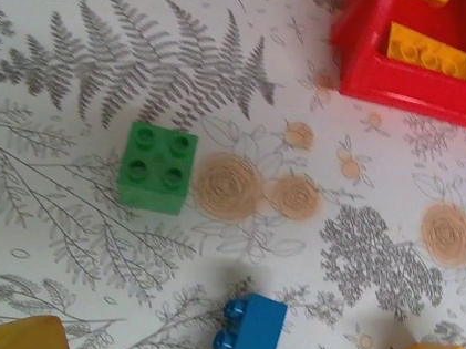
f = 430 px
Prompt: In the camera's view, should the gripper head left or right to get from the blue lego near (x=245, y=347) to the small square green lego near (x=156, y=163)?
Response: left

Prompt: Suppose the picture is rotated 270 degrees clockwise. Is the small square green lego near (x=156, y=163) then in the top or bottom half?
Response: bottom

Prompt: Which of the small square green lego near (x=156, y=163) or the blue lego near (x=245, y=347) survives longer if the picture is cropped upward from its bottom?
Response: the small square green lego

